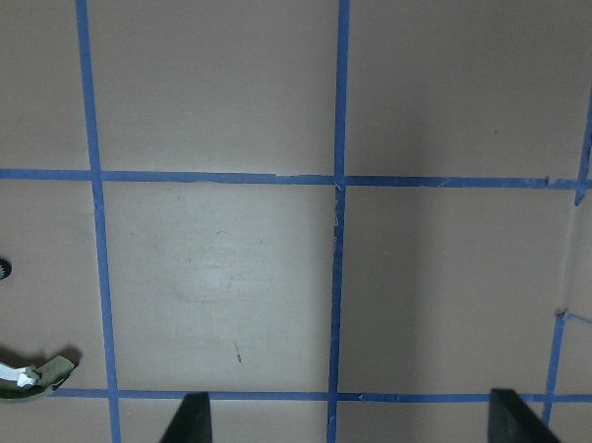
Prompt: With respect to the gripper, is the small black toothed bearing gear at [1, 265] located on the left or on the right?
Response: Left for the small black toothed bearing gear at [1, 265].

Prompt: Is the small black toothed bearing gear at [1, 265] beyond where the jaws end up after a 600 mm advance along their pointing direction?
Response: nope

